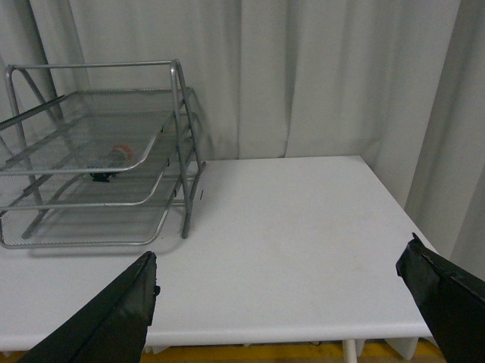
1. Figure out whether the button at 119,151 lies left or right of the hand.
Left.
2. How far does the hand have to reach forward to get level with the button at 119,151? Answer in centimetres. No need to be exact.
34 centimetres.
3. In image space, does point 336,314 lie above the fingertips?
No.
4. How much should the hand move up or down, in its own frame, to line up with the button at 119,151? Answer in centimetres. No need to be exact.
Down: 11 centimetres.
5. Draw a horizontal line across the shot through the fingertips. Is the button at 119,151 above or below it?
Above.
